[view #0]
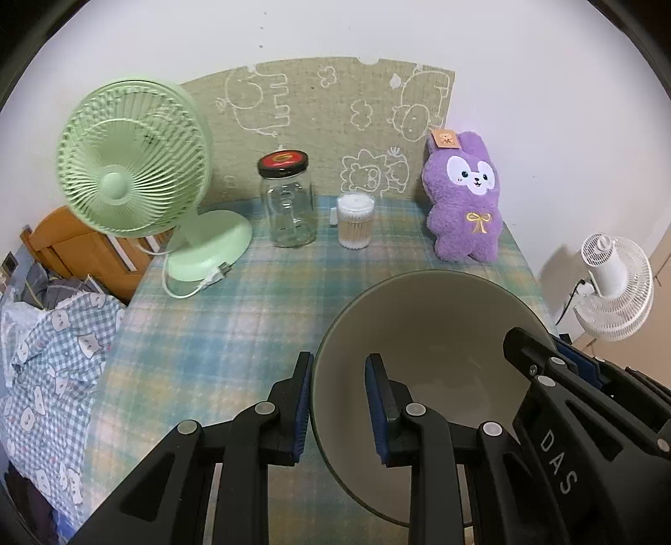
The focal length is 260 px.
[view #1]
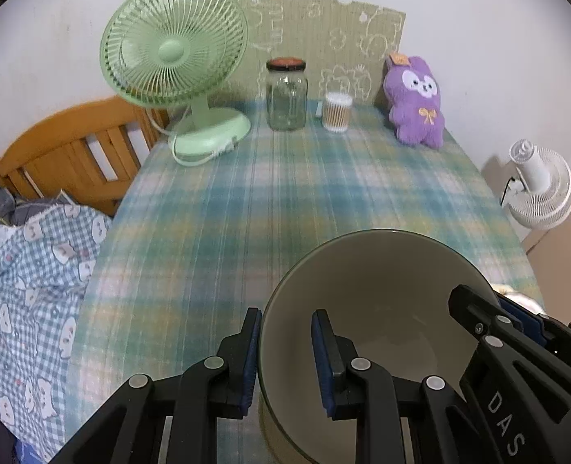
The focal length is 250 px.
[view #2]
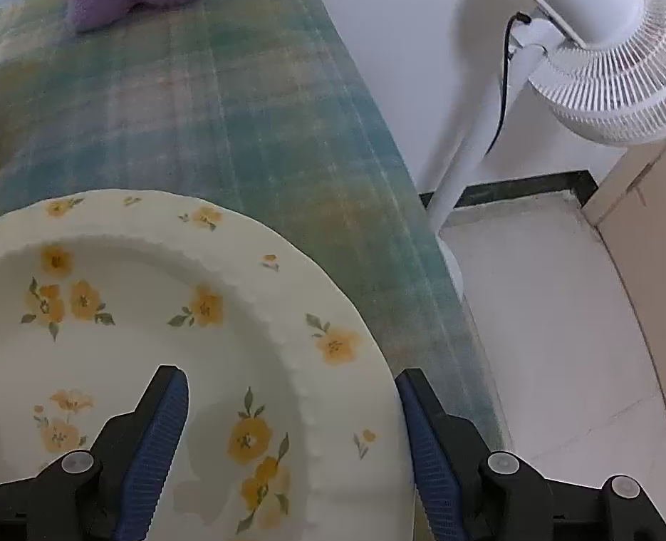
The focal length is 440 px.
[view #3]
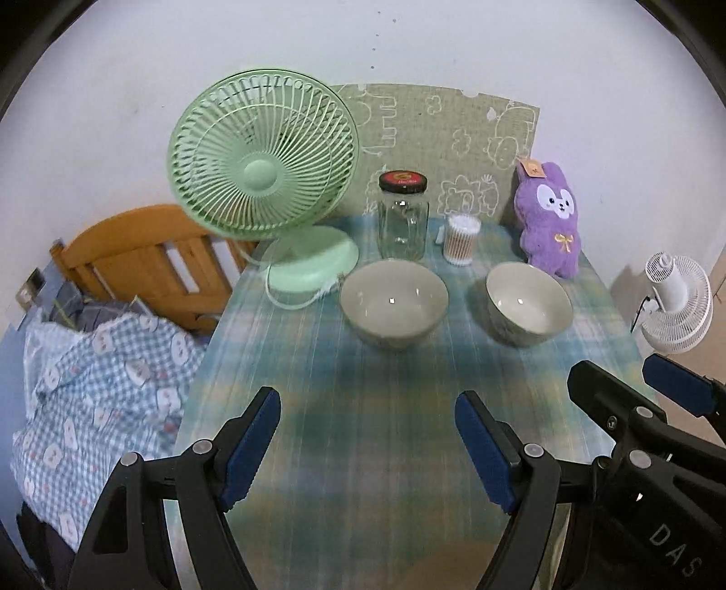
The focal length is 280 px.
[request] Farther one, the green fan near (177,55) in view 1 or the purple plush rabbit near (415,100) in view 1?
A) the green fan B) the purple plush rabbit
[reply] B
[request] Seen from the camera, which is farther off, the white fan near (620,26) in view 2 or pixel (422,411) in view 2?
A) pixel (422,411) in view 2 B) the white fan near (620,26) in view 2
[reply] B
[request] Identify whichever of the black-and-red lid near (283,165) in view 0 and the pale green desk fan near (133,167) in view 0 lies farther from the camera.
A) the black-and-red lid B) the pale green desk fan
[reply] A
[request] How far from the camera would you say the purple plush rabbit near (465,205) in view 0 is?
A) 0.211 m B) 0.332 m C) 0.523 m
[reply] B
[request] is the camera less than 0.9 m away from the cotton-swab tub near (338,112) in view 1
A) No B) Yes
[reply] B
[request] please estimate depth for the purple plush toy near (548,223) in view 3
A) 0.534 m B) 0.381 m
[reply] B
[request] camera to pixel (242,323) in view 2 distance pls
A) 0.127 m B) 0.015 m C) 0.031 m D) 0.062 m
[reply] A
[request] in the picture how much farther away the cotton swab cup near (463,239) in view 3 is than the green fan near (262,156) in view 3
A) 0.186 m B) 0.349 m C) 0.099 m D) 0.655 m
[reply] A
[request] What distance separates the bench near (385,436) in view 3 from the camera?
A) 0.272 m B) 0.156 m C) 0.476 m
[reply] A
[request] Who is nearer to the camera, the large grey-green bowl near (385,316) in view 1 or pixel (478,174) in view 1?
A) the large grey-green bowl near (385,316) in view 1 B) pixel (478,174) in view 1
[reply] A
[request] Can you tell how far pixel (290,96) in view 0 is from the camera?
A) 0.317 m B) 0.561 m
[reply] A
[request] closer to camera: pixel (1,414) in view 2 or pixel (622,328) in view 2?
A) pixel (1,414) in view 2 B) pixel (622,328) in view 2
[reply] A
